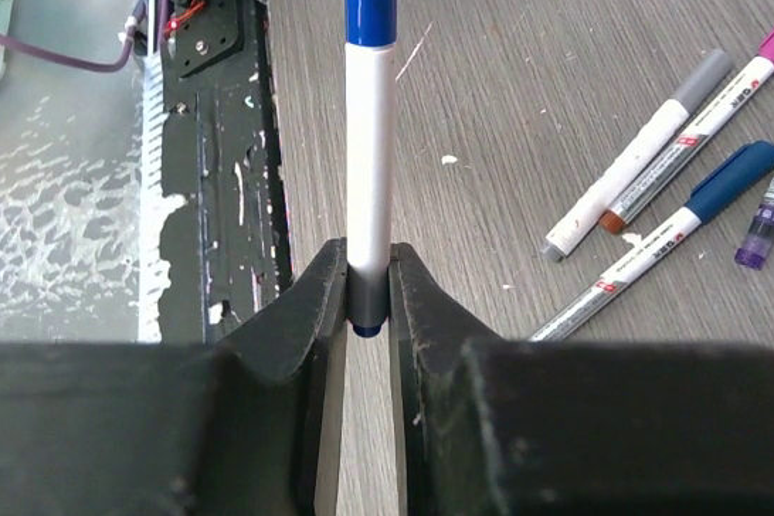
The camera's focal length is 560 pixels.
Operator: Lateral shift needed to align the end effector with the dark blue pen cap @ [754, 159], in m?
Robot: right: 0.159 meters
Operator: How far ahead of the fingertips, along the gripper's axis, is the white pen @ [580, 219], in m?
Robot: 0.072 meters
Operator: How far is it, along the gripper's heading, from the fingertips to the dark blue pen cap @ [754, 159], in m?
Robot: 0.074 meters
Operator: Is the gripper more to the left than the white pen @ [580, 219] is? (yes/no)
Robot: yes
